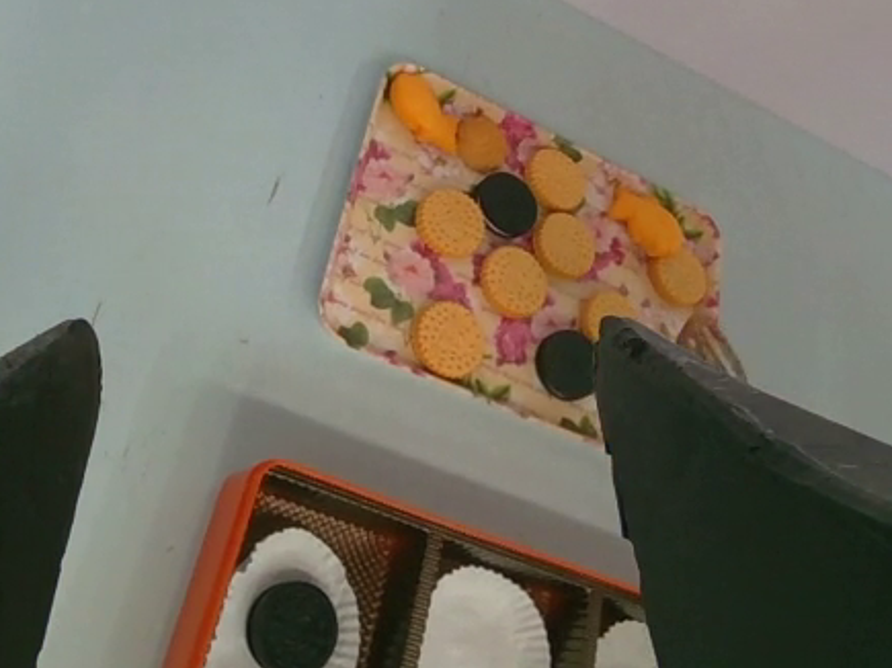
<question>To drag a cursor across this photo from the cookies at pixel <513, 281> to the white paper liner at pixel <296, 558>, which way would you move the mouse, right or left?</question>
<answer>Left.</answer>
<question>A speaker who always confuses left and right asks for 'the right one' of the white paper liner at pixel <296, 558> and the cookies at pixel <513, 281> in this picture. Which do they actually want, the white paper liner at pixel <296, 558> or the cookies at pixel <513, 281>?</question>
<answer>The white paper liner.</answer>
